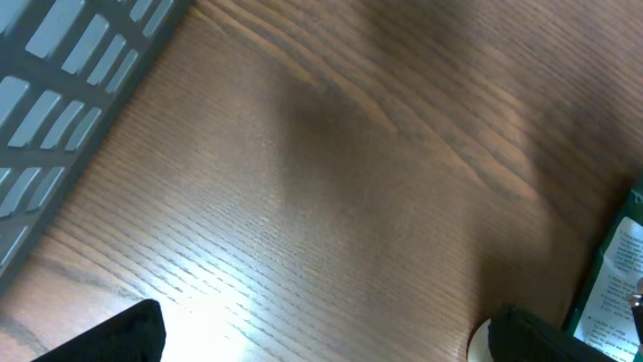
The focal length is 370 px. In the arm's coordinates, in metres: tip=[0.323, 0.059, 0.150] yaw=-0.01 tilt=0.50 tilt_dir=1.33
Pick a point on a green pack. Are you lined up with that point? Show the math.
Green pack: pixel (641, 249)
Spot straight below the gripper: (293, 245)
Offset right in the picture ≈ 0.254 m
Offset up in the picture ≈ -0.002 m
Picture right, in the arm's axes = (cos(yaw), sin(yaw)) = (cos(-0.01), sin(-0.01)) = (1.000, -0.010)
Picture up, in the arm's axes = (-sin(yaw), cos(yaw)) = (0.010, 1.000)
Move = offset right * picture right + offset up * picture up = 0.254 * (1.000, -0.010) + (-0.002) * (0.010, 1.000) = (0.254, -0.005) m
Target = tip + move = (0.323, 0.059) + (0.254, -0.005) = (0.577, 0.054) m
Distance to move = sqrt(0.254^2 + (-0.005)^2) = 0.254 m
Lined up (within 0.02 m)? 0.254 >= 0.02, so no
